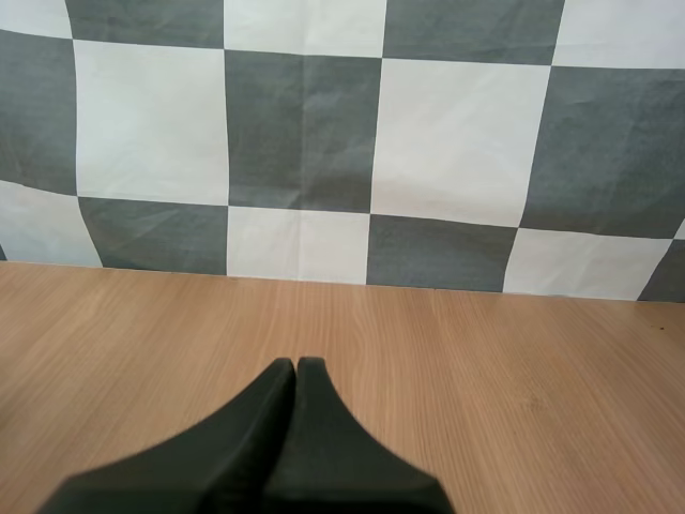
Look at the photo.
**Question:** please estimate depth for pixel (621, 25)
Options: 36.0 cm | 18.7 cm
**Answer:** 36.0 cm

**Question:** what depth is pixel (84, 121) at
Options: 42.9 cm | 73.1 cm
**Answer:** 42.9 cm

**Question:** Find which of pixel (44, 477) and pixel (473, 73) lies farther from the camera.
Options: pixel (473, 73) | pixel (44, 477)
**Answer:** pixel (473, 73)

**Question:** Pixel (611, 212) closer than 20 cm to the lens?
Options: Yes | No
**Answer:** No

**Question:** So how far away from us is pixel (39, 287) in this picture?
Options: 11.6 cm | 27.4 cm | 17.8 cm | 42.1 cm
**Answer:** 42.1 cm

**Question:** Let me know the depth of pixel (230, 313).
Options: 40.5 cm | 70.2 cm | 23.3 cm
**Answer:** 40.5 cm

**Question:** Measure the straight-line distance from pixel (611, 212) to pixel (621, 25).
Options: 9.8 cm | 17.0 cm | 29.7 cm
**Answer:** 17.0 cm

